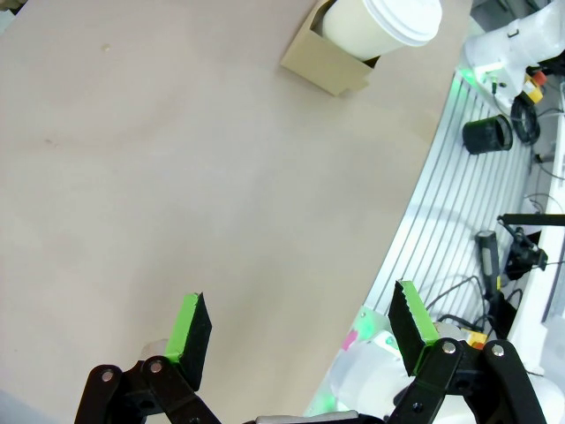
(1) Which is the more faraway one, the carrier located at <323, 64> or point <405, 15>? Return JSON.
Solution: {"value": "carrier located at <323, 64>"}
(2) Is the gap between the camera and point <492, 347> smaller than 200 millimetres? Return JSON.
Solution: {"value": true}
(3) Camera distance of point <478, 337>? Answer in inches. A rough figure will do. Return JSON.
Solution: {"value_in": 25}
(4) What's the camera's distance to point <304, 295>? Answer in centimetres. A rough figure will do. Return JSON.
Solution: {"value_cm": 38}
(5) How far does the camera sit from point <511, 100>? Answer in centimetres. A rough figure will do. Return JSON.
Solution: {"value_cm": 68}
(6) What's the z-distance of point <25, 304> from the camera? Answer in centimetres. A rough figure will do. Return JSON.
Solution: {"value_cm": 28}
